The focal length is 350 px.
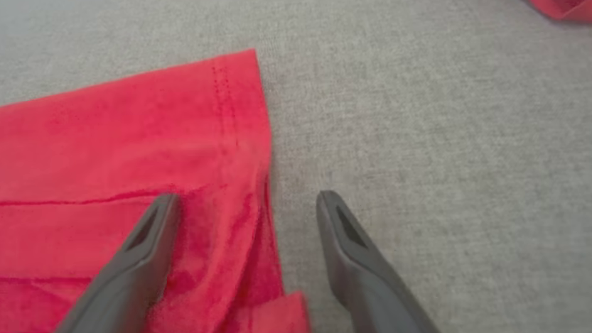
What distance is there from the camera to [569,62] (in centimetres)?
14.2

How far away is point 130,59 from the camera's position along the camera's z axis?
0.176 meters

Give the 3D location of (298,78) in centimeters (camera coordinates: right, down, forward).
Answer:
(0.1, -3.7, 15.1)

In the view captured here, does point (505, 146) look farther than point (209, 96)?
No

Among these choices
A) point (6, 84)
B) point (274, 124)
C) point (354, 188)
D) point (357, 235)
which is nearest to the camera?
point (357, 235)

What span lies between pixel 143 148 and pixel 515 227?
126 mm

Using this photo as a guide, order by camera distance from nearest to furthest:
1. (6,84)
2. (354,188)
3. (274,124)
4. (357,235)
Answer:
1. (357,235)
2. (354,188)
3. (274,124)
4. (6,84)

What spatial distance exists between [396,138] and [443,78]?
0.036 meters

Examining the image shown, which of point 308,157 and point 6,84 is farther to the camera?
point 6,84

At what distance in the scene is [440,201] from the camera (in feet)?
0.362

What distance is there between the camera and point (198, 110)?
0.463 ft

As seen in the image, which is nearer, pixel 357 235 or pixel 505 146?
pixel 357 235

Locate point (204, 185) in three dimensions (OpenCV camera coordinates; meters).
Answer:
(-0.031, 0.006, 0.117)

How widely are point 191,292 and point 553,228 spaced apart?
103 mm

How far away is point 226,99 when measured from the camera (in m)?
0.143

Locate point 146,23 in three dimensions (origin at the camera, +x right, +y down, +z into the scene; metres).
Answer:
(-0.087, -0.084, 0.201)

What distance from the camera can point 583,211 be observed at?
0.346 feet

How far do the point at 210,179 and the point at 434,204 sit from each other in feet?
0.236

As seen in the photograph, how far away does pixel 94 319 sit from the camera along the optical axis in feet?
0.207

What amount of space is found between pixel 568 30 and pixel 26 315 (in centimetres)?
22.8

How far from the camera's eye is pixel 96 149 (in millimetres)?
134

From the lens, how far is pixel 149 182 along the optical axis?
11.9 centimetres

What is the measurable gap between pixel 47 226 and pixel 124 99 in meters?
0.062
